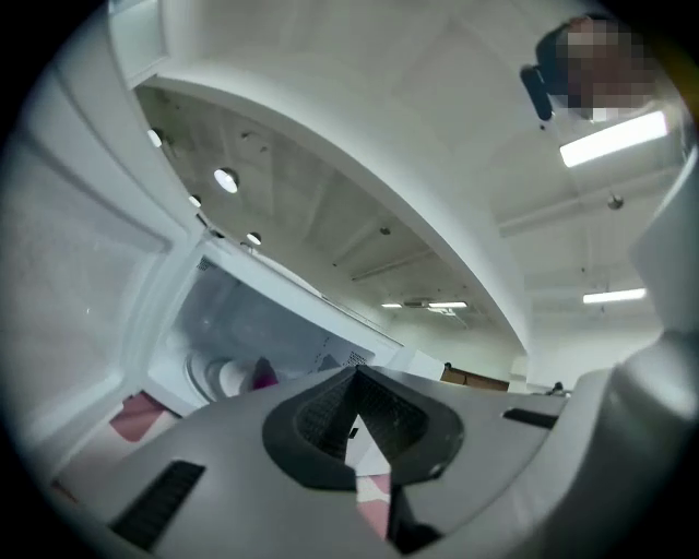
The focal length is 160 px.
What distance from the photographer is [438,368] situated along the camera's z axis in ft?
0.85

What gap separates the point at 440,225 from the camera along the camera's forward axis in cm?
145.2

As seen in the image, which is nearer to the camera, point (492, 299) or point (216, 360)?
point (216, 360)

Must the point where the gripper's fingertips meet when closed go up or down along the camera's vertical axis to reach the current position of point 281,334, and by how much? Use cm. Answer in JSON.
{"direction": "down", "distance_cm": 9.3}

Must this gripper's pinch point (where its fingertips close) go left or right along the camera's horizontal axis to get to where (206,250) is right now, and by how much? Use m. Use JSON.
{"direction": "left", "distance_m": 0.183}

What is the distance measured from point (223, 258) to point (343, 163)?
4.627ft

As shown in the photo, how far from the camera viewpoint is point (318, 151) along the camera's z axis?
116.5 centimetres

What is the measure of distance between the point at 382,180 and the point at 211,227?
54.66 inches

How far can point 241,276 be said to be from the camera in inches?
7.07

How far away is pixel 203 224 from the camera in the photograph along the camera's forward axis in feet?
0.45

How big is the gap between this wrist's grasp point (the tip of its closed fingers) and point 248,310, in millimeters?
399

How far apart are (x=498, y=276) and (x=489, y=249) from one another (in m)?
0.43

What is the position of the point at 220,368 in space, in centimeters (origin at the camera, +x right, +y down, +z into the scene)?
(-24.5, 16.3, 24.0)

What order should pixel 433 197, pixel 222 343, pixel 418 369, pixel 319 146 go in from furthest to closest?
pixel 433 197 → pixel 319 146 → pixel 222 343 → pixel 418 369

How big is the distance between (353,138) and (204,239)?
1.59 m

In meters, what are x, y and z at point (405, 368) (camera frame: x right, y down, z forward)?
(0.086, 0.137, 0.235)

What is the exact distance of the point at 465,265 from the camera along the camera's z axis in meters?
1.59

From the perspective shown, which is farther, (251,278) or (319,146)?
(319,146)

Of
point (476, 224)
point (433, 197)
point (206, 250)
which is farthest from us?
point (476, 224)

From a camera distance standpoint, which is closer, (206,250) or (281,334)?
(206,250)

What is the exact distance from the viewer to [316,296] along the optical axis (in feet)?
0.71

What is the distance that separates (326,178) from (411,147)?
67.19 inches

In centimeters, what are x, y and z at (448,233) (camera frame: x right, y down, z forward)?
(97.9, -49.2, 148.7)

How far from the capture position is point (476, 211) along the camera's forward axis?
1786 mm

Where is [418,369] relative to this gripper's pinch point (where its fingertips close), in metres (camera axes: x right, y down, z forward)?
(0.102, 0.089, 0.128)

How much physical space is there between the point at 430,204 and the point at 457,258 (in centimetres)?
62.1

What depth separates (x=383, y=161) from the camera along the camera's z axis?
4.177ft
